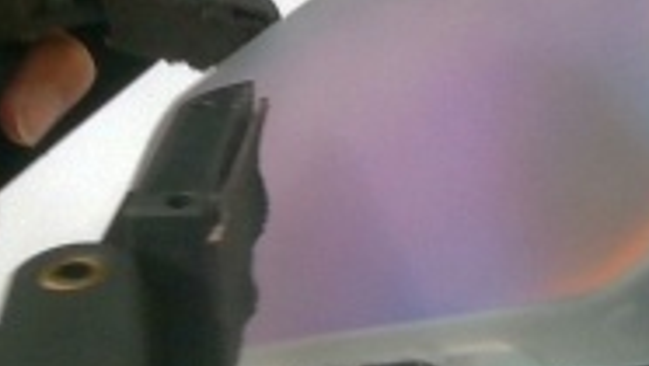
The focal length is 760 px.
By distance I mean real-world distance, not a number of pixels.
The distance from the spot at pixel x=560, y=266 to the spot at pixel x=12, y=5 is 5.4 inches.
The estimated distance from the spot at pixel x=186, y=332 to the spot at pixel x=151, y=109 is 17.0 inches.
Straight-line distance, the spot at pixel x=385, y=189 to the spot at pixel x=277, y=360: 1.1 inches.
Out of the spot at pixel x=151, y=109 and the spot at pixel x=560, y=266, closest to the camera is the spot at pixel x=560, y=266.
